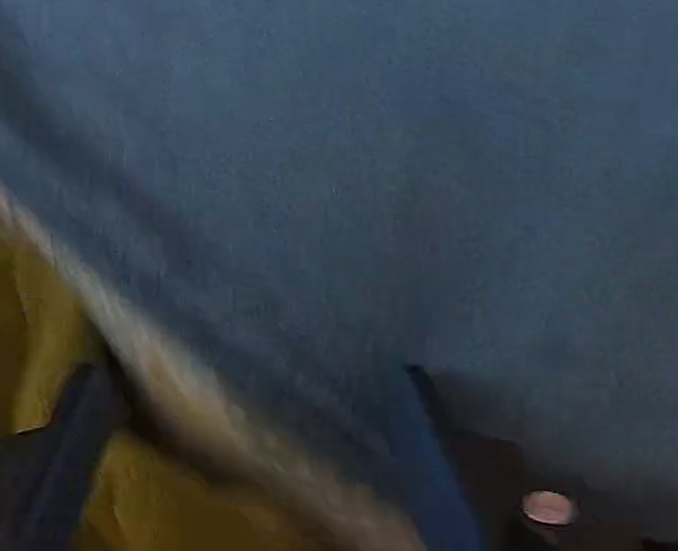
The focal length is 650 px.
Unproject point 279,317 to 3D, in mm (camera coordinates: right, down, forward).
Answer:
(-12, 9, 131)

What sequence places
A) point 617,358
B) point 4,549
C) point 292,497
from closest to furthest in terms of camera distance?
1. point 4,549
2. point 617,358
3. point 292,497

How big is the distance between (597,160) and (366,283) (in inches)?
2.38

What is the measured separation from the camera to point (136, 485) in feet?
0.444

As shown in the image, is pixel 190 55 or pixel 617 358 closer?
pixel 617 358

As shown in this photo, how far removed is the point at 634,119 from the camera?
0.142 m

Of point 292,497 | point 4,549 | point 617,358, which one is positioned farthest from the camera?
point 292,497

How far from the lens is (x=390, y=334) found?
12.8 cm

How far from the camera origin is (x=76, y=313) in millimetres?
169

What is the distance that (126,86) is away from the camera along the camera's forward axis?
0.148 metres

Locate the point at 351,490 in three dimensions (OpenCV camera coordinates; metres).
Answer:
(0.003, 0.045, 0.132)

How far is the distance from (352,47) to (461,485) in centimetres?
10.4

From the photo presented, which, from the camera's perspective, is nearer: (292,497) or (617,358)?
(617,358)

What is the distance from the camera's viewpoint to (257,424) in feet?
0.447

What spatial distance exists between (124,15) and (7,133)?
0.045 m

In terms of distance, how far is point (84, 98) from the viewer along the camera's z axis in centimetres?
14.9

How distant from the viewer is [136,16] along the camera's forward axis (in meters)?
0.155

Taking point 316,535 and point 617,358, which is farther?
point 316,535

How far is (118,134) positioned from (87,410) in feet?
0.242

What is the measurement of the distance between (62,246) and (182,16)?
6.7 cm

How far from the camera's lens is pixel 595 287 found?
0.414ft

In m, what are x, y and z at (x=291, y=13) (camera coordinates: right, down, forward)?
(-0.011, -0.066, 0.153)

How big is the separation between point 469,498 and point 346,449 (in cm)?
4.6
